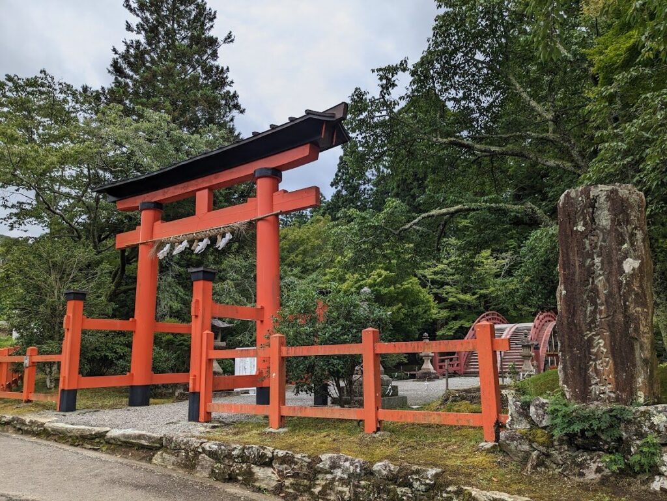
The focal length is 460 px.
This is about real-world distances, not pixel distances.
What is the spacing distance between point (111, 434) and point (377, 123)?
28.3ft

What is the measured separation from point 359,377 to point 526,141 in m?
8.26

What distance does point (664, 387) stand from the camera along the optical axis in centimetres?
464

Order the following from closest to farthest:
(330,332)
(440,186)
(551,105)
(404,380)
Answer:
(330,332), (551,105), (440,186), (404,380)

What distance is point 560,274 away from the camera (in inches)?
166

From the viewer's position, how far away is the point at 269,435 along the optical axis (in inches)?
213

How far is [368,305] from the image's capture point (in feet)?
22.6

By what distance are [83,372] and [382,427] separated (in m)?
10.9

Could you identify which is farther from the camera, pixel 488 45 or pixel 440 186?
pixel 440 186

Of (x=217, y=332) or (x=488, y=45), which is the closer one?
(x=488, y=45)

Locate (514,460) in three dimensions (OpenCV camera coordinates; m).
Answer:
(1.51, 1.74, 3.84)

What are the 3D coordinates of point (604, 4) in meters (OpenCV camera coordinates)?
(3.80, -3.45, 6.49)

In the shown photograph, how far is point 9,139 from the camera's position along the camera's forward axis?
1247 centimetres

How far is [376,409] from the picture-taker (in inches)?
193

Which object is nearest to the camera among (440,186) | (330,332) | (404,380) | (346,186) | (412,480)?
(412,480)

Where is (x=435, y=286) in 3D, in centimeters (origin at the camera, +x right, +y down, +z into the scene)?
(520, 186, 2358)

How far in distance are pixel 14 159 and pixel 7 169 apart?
0.40 meters

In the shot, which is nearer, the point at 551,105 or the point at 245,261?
the point at 551,105

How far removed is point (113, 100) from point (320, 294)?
56.6 feet

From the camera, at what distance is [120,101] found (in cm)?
2027

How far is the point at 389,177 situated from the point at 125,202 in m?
6.97

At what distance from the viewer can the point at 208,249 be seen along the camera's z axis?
16.1 meters

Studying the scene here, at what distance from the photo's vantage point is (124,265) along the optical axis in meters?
14.3
